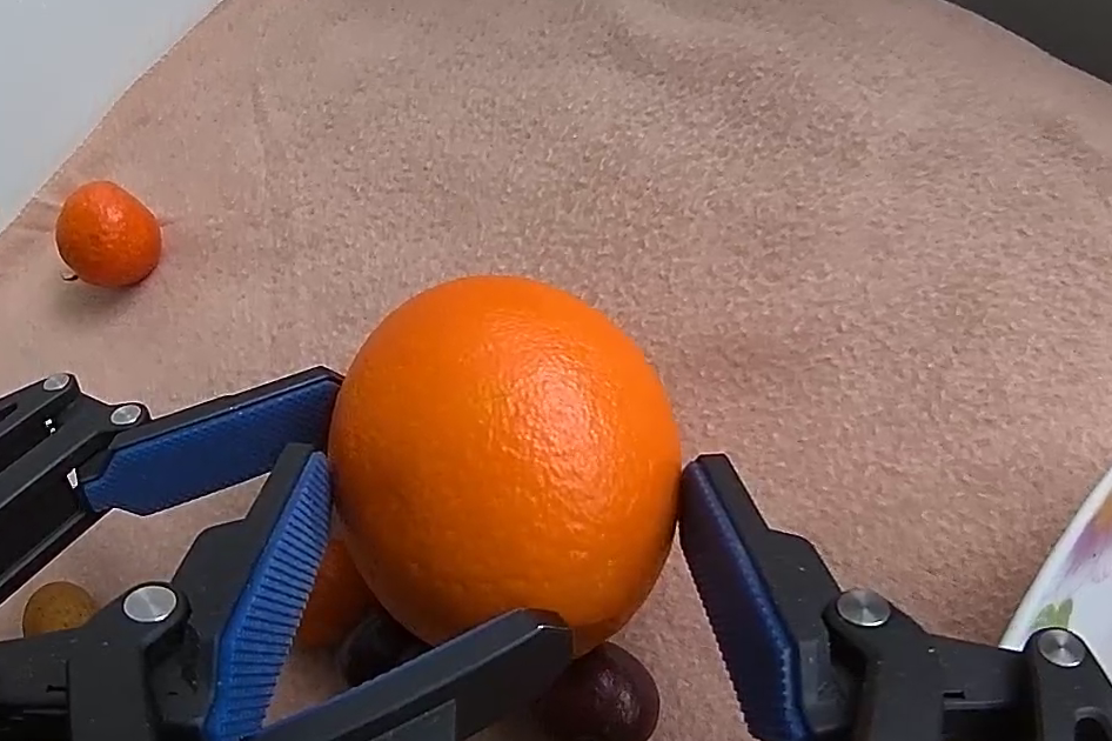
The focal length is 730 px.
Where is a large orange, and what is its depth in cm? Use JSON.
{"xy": [503, 436], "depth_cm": 10.5}
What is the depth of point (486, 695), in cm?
8.7
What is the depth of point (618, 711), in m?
0.113
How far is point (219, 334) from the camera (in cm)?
21.1
